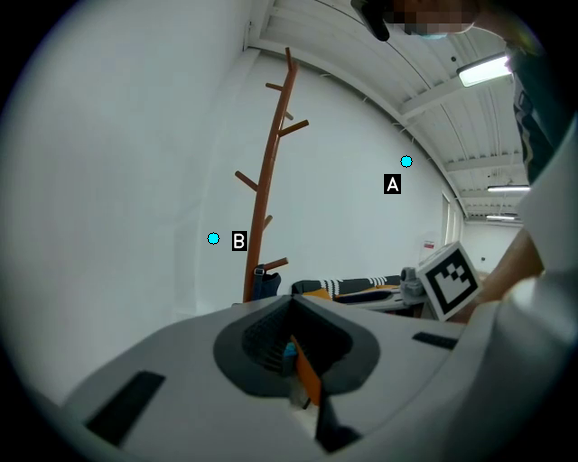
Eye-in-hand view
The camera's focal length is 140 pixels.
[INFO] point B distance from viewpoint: 73 cm
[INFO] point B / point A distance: 225 cm
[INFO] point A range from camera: 133 cm
